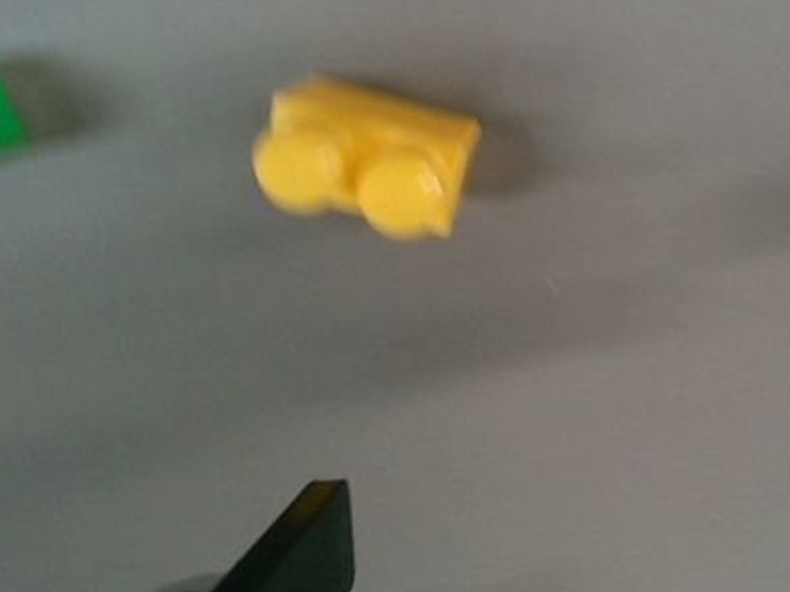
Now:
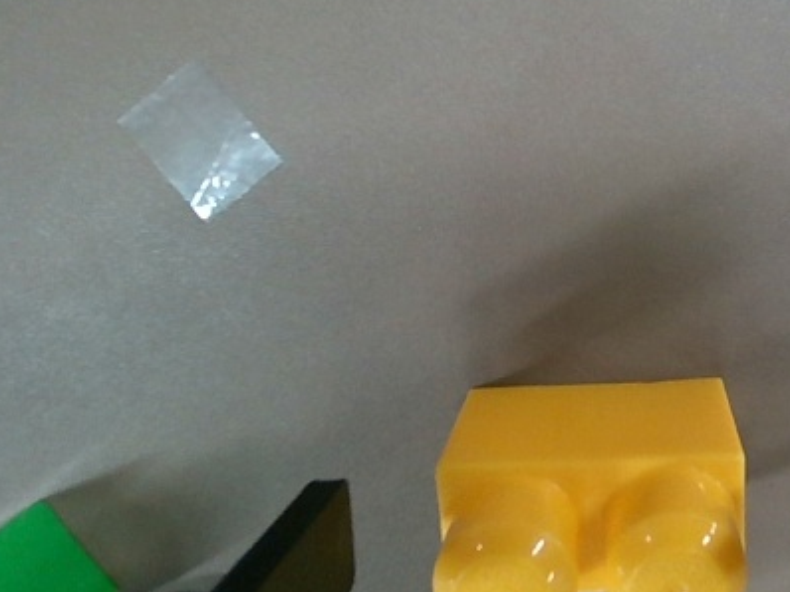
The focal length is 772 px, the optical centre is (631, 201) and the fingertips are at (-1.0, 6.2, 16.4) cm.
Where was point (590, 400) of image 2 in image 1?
[389, 103]
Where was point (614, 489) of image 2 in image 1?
[382, 145]
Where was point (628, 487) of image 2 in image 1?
[390, 144]
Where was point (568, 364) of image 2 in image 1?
[384, 80]
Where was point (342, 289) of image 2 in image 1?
out of view
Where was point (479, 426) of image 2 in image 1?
[311, 88]
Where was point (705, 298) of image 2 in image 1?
[489, 74]
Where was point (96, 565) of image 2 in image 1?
[18, 117]
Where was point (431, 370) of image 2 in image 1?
[293, 52]
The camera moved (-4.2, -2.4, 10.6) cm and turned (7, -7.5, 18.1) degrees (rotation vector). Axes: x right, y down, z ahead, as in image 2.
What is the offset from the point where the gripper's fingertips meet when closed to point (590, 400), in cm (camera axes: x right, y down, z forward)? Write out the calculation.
Same point in image 1: (389, 103)
Lens distortion: small
Without the rotation = (389, 103) rotated by (-7, 7.5, -18.1) degrees = (492, 260)
Parallax in y = 260 - 400 = -140 px
Pixels from centre = 260 - 201 = 59 px
Depth = (focal length × move down - pixels from centre × move ahead) / parallax = (772 × (-2.4) - 59 × 10.6) / (-140) = (-1852.8 - 625.4) / (-140) = -2478.2 / (-140) = 17.7 cm
Right of the camera = (x - centre x) × depth / focal length = (590 - 631) × 17.7 / 772 = -0.9 cm
Down from the camera = (y - centre y) × depth / focal length = (400 - 201) × 17.7 / 772 = 4.6 cm
From the fingertips = (right, down, depth) - fingertips = (-0.9, 4.6, 17.7) - (-1.0, 6.2, 16.4) = (0.1, -1.6, 1.3) cm
If I closed now, would that point be between the fingertips? maybe
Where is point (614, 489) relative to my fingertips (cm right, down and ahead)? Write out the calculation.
Same point in image 1: (382, 145)
Lens distortion: small
Without the rotation = (382, 145) rotated by (-7, 7.5, -18.1) degrees = (497, 301)
Parallax in y = 301 - 489 = -188 px
Pixels from centre = 301 - 201 = 100 px
Depth = (focal length × move down - pixels from centre × move ahead) / parallax = (772 × (-2.4) - 100 × 10.6) / (-188) = (-1852.8 - 1060) / (-188) = -2912.8 / (-188) = 15.5 cm
Right of the camera = (x - centre x) × depth / focal length = (614 - 631) × 15.5 / 772 = -0.3 cm
Down from the camera = (y - centre y) × depth / focal length = (489 - 201) × 15.5 / 772 = 5.8 cm
From the fingertips = (right, down, depth) - fingertips = (-0.3, 5.8, 15.5) - (-1.0, 6.2, 16.4) = (0.7, -0.4, -0.9) cm
If I closed now, would that point be between the fingertips? yes
